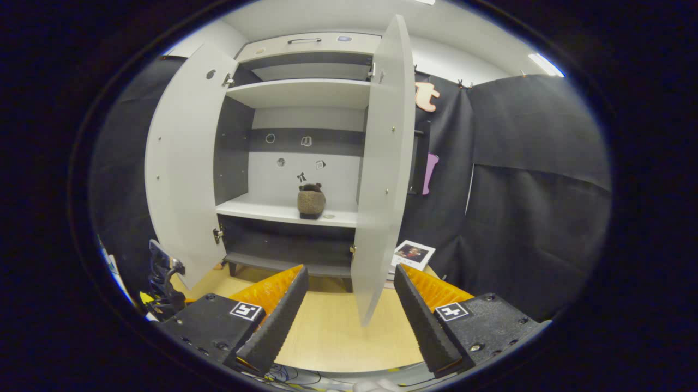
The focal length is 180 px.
what is distance of the small picture card at (x=413, y=254) to the camera
Measure in centimeters. Answer: 72.7 centimetres
Tell me if the shoe at (x=311, y=201) is beyond 100 centimetres from the camera. Answer: No
Work out how far the point at (x=315, y=111) is from the camera's viewpoint. Measure in centimeters. Answer: 65.4 centimetres
